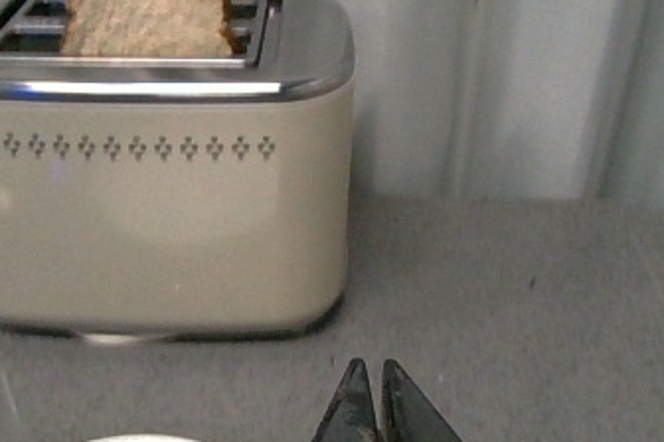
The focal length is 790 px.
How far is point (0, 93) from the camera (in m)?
0.397
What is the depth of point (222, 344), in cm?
49.7
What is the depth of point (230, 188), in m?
0.423
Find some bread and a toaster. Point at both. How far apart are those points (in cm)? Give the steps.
Bread: at (143, 6), depth ≈ 43.0 cm
Toaster: at (121, 196), depth ≈ 42.8 cm
Difference in the image plane ≈ 10.4 cm
Depth difference = 43.0 - 42.8 = 0.2 cm
Distance = √(difference in the image plane² + depth difference²) = √(10.4² + 0.2²) = 10.4 cm
